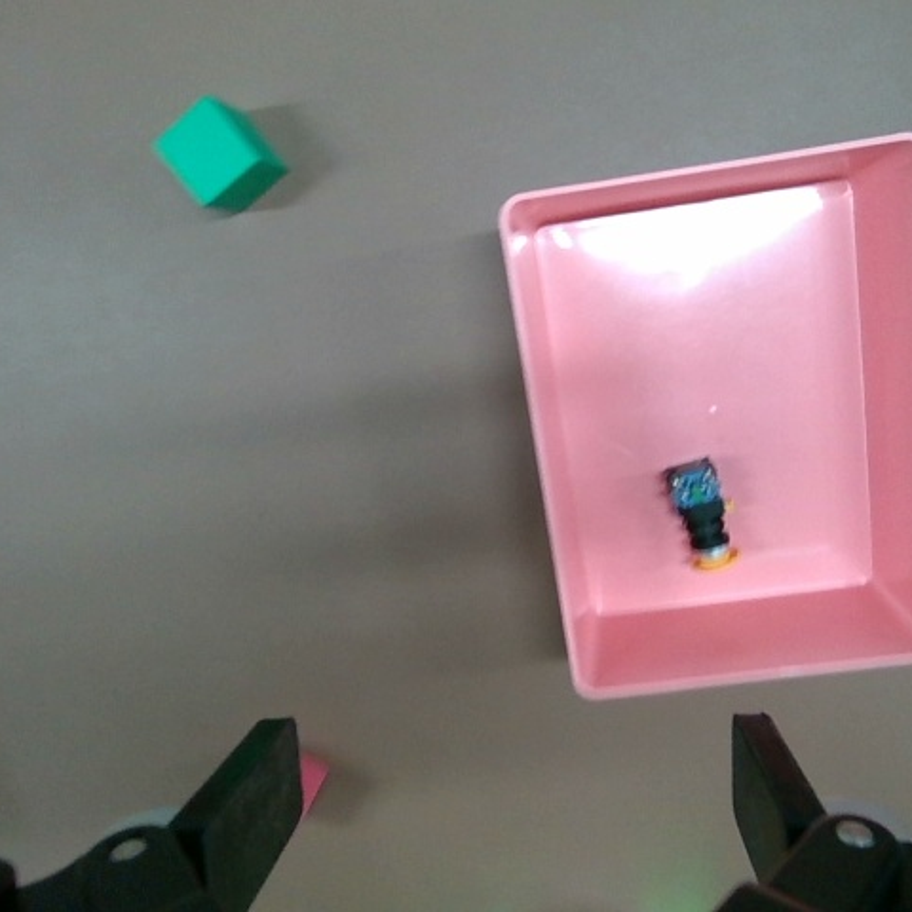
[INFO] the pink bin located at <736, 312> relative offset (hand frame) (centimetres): right by 13.5, up by 12.1, forward by 36.8
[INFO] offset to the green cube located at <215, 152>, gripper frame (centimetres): left by 20.5, up by 21.6, forward by 32.1
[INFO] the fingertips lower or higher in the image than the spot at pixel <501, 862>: higher
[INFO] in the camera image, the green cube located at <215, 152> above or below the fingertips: above
